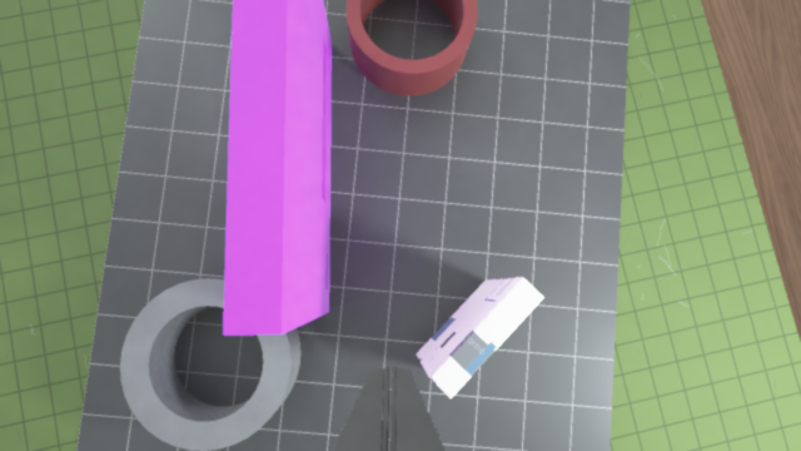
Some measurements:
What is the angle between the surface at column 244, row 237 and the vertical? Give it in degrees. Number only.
90
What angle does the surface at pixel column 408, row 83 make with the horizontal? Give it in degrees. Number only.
90
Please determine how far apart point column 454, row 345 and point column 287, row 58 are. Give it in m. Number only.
0.187
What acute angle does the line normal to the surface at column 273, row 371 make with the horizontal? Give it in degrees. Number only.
90
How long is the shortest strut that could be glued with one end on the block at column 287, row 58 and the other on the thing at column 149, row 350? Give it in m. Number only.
0.007
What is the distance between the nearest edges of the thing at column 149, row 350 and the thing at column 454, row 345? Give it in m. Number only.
0.087
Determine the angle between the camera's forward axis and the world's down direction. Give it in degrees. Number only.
7
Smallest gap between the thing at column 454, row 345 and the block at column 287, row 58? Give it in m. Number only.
0.074
